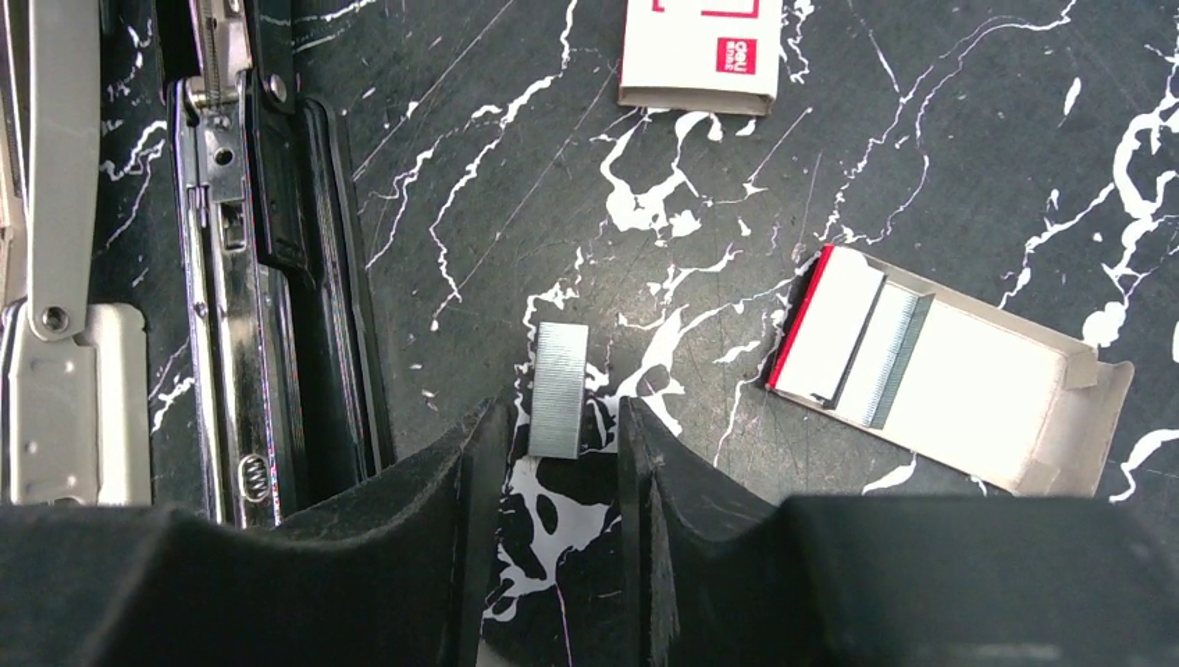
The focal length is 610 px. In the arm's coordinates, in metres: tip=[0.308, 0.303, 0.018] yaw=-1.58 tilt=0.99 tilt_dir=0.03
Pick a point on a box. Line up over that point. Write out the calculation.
Box: pixel (701, 47)
Going straight down, the gripper lands at: (558, 410)
Error right in the picture ≈ 0.036 m
Error up in the picture ≈ 0.089 m
Picture right, in the arm's axes = (cos(yaw), sin(yaw)) = (cos(-1.58), sin(-1.58)) = (-0.009, -1.000)
Picture up, in the arm's axes = (-sin(yaw), cos(yaw)) = (1.000, -0.009)
Move = error right × picture right + error up × picture up = 0.036 × (-0.009, -1.000) + 0.089 × (1.000, -0.009) = (0.089, -0.037) m
Target = tip + move = (0.308, 0.303) + (0.089, -0.037) = (0.397, 0.266) m
Length of the move = √(0.089² + (-0.037)²) = 0.096 m
Lined up to begin with (within 0.02 m)? 0.096 ≥ 0.02, so no
